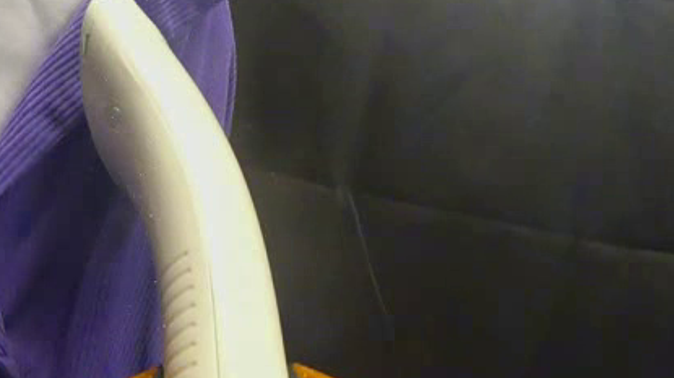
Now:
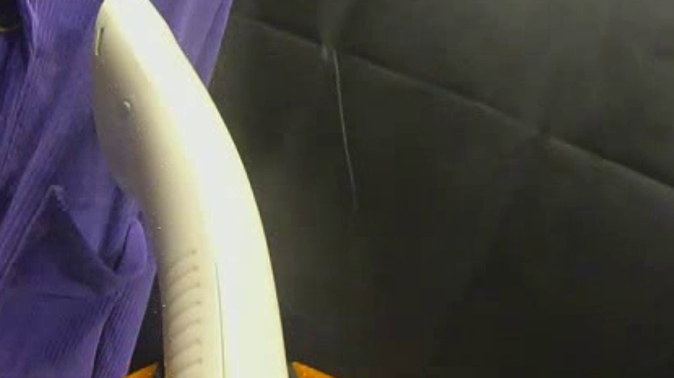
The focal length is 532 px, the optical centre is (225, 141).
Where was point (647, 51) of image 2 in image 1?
[670, 125]
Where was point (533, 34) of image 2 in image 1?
[551, 136]
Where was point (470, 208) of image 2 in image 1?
[515, 330]
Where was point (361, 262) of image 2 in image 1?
out of view
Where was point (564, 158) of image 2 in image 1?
[603, 261]
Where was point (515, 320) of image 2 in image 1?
out of view
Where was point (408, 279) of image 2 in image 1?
out of view
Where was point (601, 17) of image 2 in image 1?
[618, 99]
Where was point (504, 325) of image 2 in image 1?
out of view
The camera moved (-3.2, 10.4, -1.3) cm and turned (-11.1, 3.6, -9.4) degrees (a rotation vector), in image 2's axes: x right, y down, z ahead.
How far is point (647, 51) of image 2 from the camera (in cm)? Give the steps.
Same point in image 1: (670, 125)
Lens distortion: too large to triangulate
Estimated depth: about 52.7 cm
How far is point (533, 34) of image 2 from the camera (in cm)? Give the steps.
Same point in image 1: (551, 136)
Lens distortion: too large to triangulate
Estimated depth: about 60.3 cm
